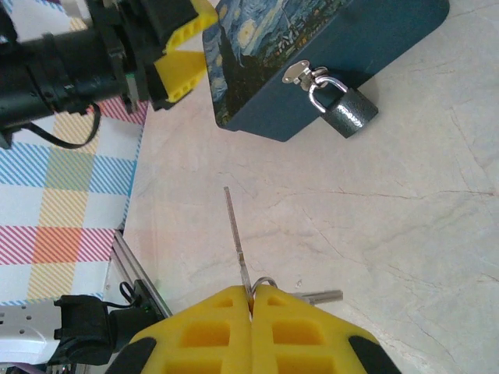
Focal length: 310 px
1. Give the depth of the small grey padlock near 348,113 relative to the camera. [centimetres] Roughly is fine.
around 23 cm
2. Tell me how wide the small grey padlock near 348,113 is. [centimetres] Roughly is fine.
around 3 cm
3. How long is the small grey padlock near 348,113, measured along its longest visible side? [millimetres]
around 49 mm
